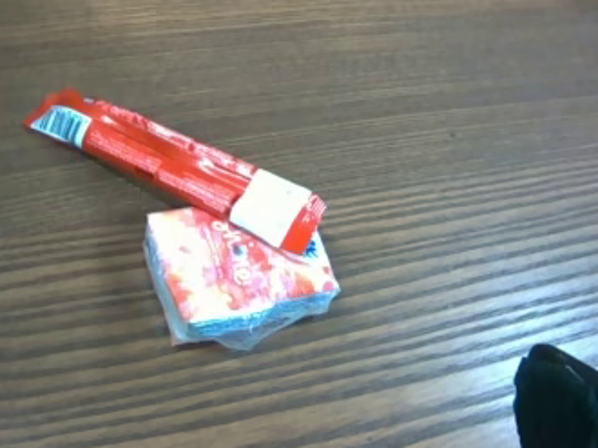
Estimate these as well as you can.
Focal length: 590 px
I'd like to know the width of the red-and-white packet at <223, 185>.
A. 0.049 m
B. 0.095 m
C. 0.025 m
C
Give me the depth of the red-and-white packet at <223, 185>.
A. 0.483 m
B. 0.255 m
B
